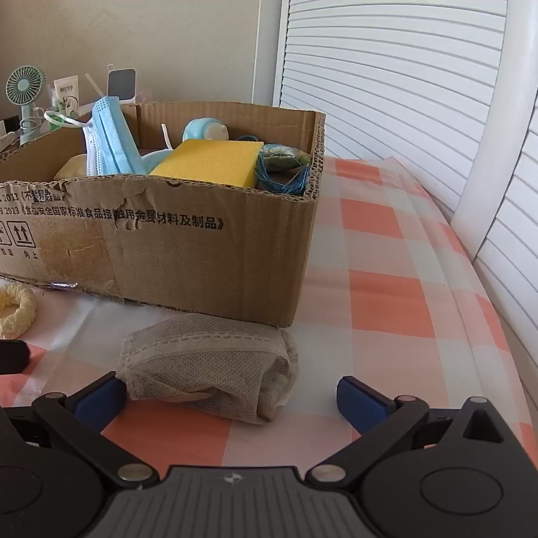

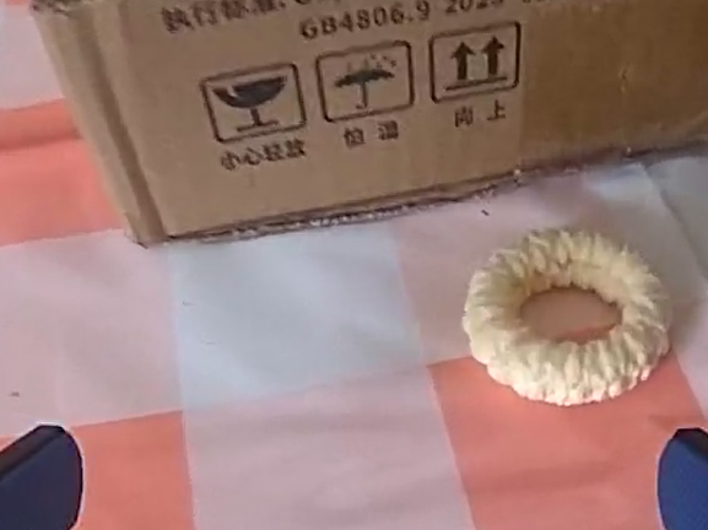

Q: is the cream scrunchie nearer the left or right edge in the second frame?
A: right
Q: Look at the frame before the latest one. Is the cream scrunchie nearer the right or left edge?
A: left
